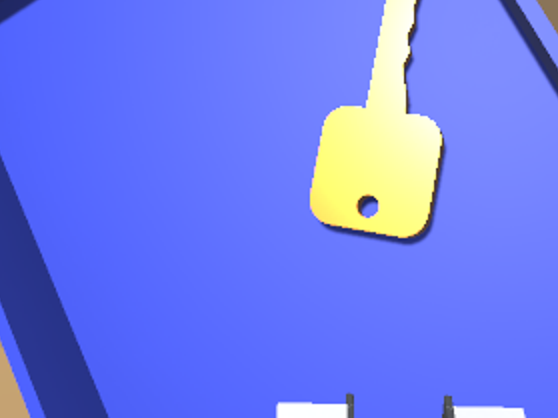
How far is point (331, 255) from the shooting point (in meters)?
0.18

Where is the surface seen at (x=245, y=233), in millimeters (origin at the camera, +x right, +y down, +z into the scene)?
(-6, 4, 186)

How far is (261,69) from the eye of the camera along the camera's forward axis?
189 millimetres

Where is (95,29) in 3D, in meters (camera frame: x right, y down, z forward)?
(-0.036, -0.035, 0.201)

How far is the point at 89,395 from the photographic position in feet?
0.62

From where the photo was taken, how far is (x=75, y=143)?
0.654 feet

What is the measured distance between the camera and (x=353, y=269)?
0.18 meters

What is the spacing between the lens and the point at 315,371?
0.18 m

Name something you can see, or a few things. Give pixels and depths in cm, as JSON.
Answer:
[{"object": "key", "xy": [383, 137], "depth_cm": 17.7}, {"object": "tray", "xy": [209, 273], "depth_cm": 18.8}]

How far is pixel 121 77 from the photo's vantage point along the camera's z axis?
19.8cm

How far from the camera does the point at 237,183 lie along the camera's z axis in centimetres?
18.8
